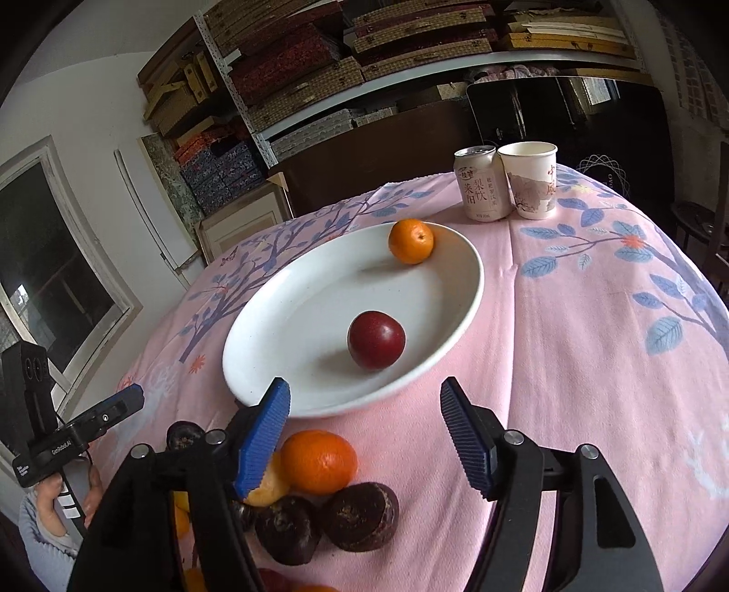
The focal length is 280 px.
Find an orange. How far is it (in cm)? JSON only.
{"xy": [410, 240], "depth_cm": 27.3}
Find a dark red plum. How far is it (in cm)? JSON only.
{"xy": [376, 339], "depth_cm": 18.1}
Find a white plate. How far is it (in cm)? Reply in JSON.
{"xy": [310, 318], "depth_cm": 29.3}
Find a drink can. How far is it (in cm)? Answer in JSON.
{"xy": [482, 183], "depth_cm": 28.6}
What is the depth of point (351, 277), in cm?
32.2
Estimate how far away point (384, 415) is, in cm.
18.1
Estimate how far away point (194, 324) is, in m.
0.429
